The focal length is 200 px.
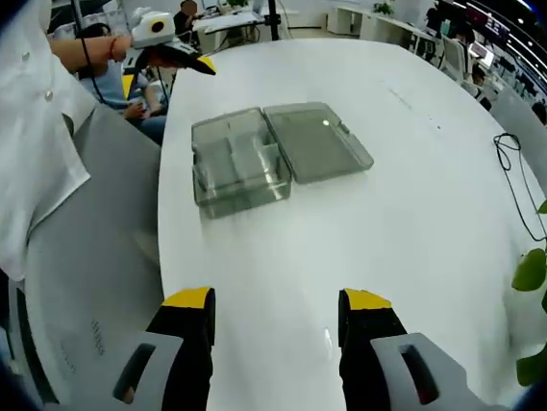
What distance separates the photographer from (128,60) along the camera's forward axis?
0.659 ft

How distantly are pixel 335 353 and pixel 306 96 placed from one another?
0.46 meters

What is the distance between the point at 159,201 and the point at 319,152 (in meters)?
0.25

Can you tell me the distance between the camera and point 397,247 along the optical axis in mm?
219

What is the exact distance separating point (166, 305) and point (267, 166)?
240 millimetres

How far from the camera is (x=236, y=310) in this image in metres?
0.20

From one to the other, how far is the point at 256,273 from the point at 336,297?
0.09 m

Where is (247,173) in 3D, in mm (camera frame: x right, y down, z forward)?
(-37, -46, 289)

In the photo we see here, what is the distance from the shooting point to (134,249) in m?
0.23

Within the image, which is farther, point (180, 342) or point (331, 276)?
point (331, 276)

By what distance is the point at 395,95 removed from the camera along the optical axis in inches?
15.84

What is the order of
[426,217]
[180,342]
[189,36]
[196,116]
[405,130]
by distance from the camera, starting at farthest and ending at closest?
[189,36]
[196,116]
[405,130]
[426,217]
[180,342]

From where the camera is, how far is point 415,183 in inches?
10.44

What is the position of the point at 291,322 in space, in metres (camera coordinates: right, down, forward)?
(0.019, 0.124, 0.189)

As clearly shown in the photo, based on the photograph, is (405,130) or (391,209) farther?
(405,130)

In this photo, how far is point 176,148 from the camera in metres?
0.34

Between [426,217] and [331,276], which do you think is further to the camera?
[426,217]

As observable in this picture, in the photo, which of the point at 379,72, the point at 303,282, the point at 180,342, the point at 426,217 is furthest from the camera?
the point at 379,72

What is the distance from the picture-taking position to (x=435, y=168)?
0.909ft

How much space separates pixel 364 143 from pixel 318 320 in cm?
28.0

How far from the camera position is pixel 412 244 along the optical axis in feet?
0.71

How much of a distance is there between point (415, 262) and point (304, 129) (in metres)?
0.25

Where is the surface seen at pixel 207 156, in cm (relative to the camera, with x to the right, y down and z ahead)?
(-10.7, -7.8, 30.8)
